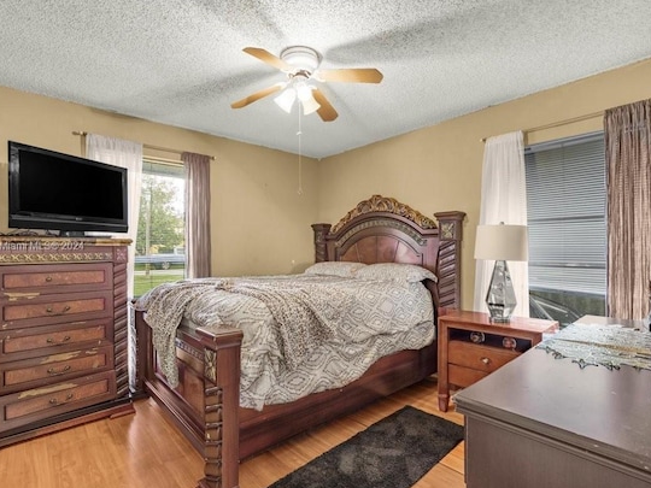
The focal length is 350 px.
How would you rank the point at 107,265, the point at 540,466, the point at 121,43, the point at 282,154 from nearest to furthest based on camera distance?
1. the point at 540,466
2. the point at 121,43
3. the point at 107,265
4. the point at 282,154

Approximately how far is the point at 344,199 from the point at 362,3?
2.86 meters

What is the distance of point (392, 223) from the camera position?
13.0ft

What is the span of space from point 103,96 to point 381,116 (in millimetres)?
2472

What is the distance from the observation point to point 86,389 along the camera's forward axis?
252cm

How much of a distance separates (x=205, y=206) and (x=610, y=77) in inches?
144

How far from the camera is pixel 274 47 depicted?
227 cm

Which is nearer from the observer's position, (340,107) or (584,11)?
(584,11)

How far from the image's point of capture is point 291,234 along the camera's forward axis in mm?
4725

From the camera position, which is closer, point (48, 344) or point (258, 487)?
point (258, 487)

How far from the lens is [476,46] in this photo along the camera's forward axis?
7.54ft

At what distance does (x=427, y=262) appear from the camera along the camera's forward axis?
11.8 ft

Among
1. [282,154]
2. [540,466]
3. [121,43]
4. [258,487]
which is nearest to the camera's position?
[540,466]

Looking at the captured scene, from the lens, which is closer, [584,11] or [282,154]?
[584,11]

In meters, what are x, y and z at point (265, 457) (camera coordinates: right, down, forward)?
(-0.37, 1.30, 2.14)

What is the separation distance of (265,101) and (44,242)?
2024mm

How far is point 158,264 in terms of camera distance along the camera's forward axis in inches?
144

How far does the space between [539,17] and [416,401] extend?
2.77 m

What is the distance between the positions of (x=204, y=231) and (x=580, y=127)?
352cm

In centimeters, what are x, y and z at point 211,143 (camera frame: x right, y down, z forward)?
(-129, -113, 397)

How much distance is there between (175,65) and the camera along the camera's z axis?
2.47 m

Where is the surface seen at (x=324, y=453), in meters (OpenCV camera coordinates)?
(-0.01, 1.29, 2.16)

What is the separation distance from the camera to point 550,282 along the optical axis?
9.85ft
